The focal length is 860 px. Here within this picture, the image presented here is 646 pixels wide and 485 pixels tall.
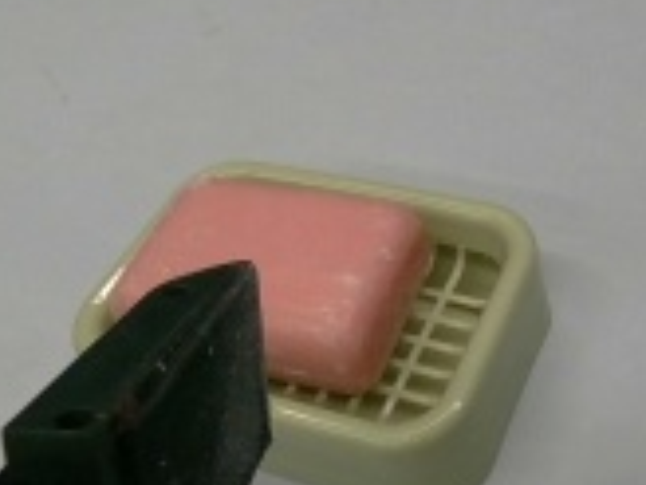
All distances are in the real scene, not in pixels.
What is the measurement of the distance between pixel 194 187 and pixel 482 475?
0.390ft

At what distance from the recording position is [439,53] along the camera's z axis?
1.178 ft

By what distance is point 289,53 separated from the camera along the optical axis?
38.6 cm

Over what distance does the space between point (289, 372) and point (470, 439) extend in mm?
51

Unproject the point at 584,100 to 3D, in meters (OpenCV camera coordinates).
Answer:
(0.099, -0.054, 0.315)

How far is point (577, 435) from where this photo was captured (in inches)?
8.83

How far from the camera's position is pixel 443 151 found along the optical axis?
31.7cm

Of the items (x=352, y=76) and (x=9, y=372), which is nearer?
(x=9, y=372)

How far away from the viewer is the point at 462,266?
0.25 m

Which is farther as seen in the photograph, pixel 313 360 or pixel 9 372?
pixel 9 372

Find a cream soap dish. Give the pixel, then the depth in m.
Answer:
[451, 463], 0.210 m

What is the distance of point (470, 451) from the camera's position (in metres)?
0.21

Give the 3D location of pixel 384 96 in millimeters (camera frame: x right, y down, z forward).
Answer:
(25, -58, 349)

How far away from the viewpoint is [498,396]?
0.727 ft

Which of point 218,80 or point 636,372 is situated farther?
point 218,80

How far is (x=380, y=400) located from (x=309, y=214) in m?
0.06

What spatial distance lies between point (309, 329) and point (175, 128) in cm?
17.2

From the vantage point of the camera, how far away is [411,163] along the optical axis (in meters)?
0.32
